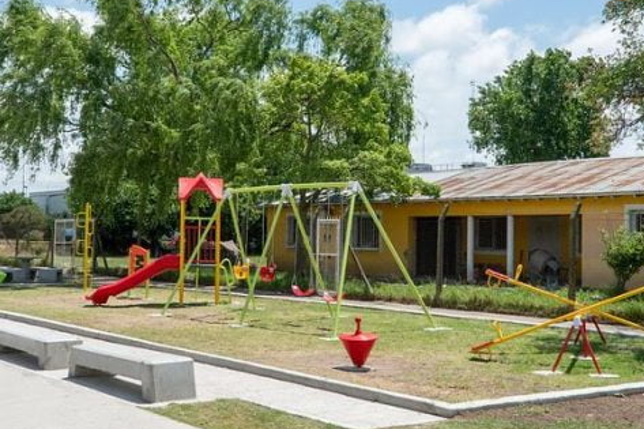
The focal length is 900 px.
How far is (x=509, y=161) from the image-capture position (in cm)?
5118

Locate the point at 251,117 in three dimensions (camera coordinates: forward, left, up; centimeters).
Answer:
(2647, 208, 284)

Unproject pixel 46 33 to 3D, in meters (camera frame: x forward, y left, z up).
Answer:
(27.62, 8.52, 5.61)

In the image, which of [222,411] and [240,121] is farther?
[240,121]

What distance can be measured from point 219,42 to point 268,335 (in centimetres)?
1922

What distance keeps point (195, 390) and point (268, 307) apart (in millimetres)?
10821

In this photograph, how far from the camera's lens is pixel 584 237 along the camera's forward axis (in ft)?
77.2

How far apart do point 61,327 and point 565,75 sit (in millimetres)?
38160

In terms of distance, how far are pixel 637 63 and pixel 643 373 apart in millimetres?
5236

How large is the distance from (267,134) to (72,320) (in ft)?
38.8

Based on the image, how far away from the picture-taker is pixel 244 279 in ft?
85.0

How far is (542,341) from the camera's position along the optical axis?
13794 millimetres

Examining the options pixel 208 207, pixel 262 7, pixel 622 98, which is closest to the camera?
pixel 622 98

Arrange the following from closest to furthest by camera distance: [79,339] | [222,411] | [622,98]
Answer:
[222,411] → [79,339] → [622,98]

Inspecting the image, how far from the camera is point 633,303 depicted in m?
16.2

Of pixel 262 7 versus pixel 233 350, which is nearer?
pixel 233 350

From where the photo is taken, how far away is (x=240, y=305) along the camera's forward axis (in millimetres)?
20199

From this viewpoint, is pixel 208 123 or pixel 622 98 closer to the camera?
pixel 622 98

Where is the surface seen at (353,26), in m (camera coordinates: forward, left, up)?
(27.15, -0.93, 5.63)

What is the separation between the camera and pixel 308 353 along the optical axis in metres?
12.3

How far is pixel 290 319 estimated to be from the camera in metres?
17.1

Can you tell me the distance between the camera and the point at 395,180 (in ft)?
80.8

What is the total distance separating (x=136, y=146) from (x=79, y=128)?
221 cm
